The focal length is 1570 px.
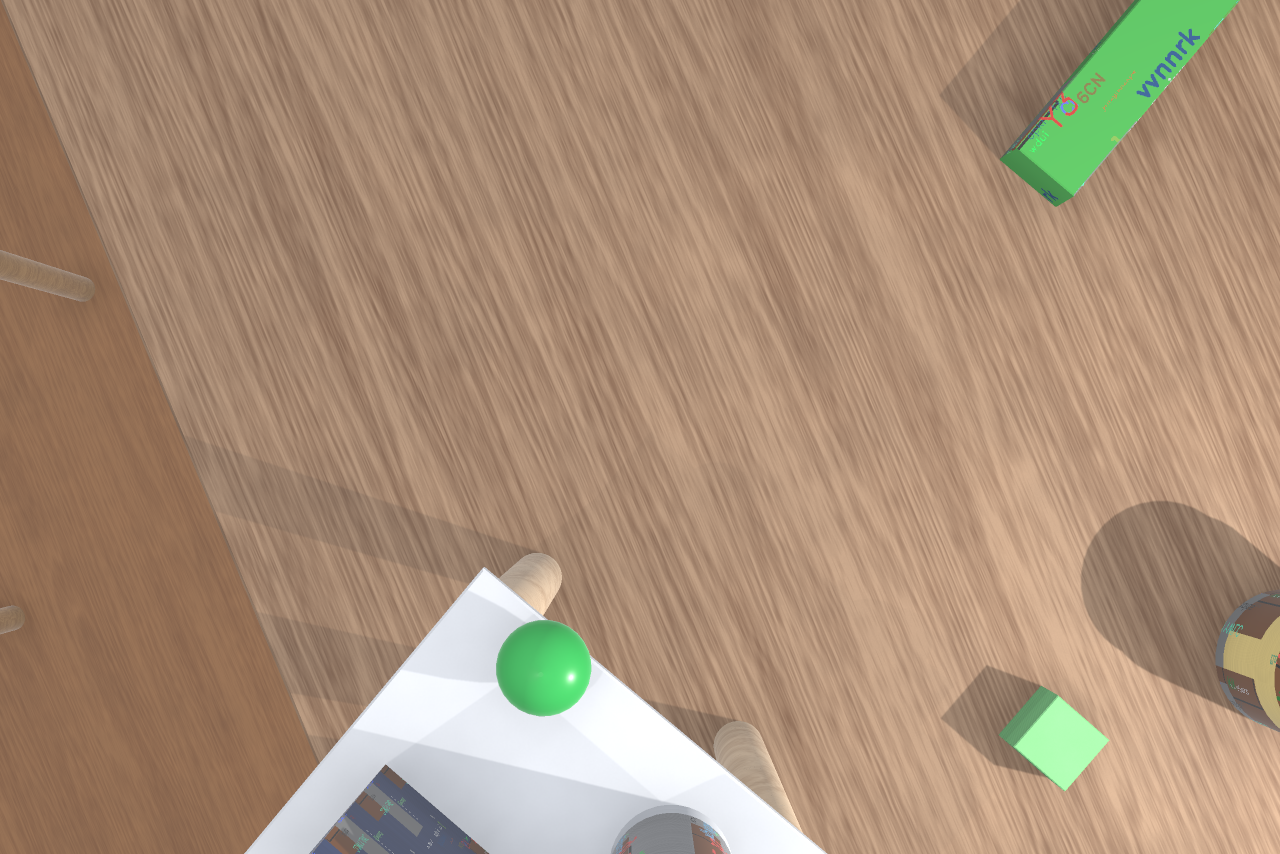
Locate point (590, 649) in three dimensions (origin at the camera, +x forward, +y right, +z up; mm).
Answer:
(930, -29, -132)

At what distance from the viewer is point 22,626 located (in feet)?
5.83

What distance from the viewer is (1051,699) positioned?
895 millimetres

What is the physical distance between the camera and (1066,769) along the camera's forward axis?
890 millimetres

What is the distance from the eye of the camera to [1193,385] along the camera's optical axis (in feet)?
3.06

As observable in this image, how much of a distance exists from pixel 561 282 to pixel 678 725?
0.27m

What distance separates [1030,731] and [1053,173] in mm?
317

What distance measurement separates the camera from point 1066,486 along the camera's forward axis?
93.2 cm

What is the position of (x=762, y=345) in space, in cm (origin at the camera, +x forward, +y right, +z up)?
(93.3, 7.3, 4.8)

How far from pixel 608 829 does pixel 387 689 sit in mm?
106

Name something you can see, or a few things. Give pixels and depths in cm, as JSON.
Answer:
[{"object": "ball", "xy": [543, 668], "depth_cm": 60.1}]

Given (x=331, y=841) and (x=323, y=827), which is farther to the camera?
(x=323, y=827)

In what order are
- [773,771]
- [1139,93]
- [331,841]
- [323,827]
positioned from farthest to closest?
[1139,93], [773,771], [323,827], [331,841]

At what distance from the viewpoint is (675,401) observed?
0.93m

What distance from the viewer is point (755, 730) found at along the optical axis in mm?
916

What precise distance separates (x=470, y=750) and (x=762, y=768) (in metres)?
0.20

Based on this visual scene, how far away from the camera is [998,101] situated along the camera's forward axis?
0.94 m
